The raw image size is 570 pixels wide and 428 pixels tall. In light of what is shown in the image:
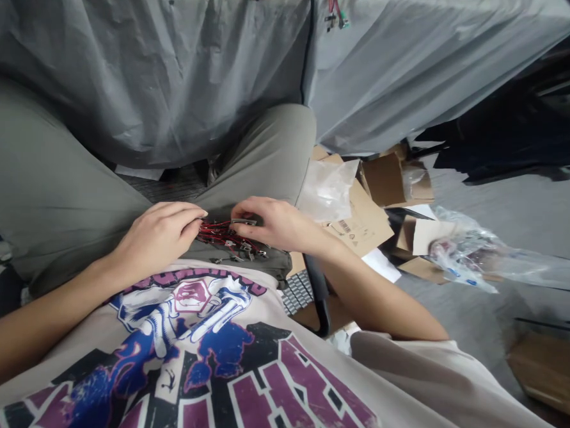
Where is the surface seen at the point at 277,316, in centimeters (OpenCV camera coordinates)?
(-1.1, 18.4, 27.8)

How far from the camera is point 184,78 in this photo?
0.25 m

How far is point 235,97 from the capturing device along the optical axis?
35.3cm

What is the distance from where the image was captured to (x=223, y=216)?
0.34 m

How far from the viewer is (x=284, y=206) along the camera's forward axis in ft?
0.92

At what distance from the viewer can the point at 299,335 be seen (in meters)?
0.25

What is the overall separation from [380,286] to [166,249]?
0.27 metres

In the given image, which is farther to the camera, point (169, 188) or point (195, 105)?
point (169, 188)

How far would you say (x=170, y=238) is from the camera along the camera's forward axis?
21.2 cm

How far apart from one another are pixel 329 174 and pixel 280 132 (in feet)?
1.42

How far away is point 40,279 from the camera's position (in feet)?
0.66

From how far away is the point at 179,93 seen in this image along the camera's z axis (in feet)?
0.91

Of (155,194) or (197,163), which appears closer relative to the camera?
(155,194)

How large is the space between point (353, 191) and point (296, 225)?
72.6 centimetres

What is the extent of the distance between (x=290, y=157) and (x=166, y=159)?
0.35 m

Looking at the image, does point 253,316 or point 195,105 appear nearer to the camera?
point 253,316

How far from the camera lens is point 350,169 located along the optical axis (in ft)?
2.58

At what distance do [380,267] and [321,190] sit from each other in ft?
2.77

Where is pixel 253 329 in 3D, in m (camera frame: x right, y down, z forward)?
(-0.034, 0.168, 0.216)

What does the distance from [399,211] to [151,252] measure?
5.139ft

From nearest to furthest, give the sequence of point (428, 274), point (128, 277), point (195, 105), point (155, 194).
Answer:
point (128, 277) < point (195, 105) < point (155, 194) < point (428, 274)

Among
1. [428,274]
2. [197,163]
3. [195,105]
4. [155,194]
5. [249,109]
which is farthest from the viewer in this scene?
[428,274]

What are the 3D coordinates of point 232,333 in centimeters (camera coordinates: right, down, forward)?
(-5.4, 16.8, 20.4)
